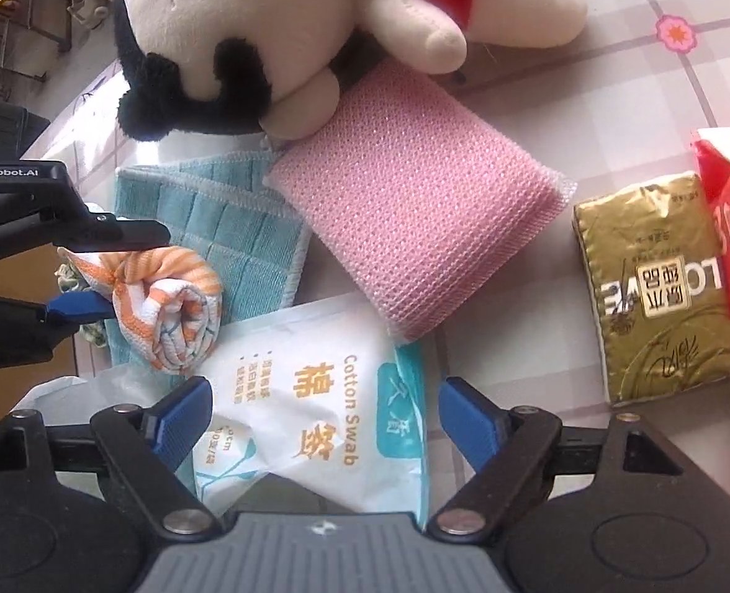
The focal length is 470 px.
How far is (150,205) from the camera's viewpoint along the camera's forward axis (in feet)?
0.85

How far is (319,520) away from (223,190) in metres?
0.21

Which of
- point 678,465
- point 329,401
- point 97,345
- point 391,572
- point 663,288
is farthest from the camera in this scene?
point 97,345

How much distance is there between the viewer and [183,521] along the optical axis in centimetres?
6.1

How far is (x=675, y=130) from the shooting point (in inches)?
6.11

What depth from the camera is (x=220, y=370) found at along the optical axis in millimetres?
219

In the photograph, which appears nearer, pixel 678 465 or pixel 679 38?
pixel 678 465

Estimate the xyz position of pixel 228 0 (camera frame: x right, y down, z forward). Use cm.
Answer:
(-4.9, -11.3, 14.6)

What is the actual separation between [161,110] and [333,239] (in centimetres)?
10.1

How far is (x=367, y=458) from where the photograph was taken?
181mm

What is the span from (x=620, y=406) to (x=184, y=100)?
0.22 metres

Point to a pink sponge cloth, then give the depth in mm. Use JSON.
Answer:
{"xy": [417, 209], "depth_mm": 167}

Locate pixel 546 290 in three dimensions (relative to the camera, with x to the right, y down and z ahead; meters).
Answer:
(0.073, -0.002, 0.177)

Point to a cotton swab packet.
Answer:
[318,396]

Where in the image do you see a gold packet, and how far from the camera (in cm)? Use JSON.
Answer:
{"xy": [653, 284], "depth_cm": 14.0}

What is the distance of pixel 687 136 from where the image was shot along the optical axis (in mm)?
153

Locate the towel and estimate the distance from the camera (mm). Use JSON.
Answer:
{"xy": [169, 303], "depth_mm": 208}

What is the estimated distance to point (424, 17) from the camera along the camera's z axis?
146mm

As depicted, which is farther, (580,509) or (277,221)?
(277,221)

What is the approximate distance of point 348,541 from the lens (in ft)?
0.20

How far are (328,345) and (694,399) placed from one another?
158mm
